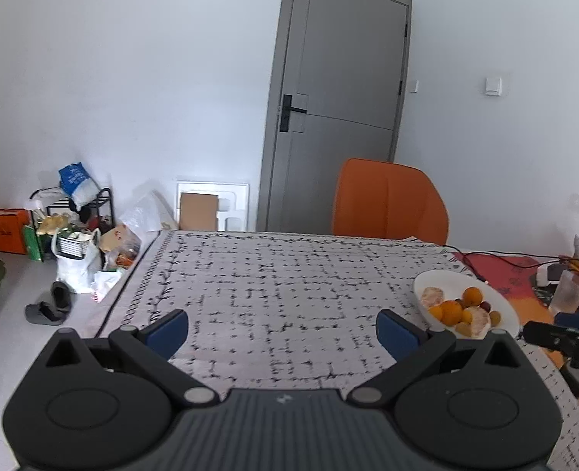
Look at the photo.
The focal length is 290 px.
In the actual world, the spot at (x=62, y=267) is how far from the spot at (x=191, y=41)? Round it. ~1.6 metres
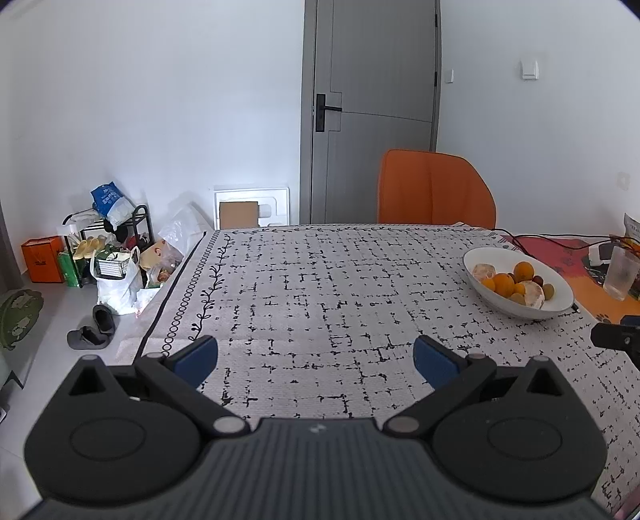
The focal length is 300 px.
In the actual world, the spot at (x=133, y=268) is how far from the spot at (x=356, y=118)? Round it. ~1.6 metres
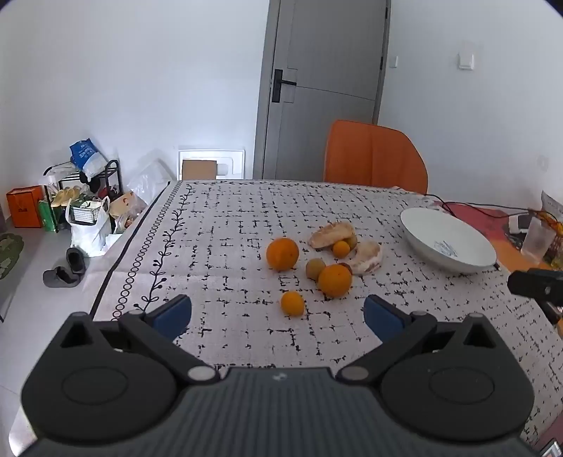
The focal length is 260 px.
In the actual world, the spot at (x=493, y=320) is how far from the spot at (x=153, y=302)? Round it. ~0.4 metres
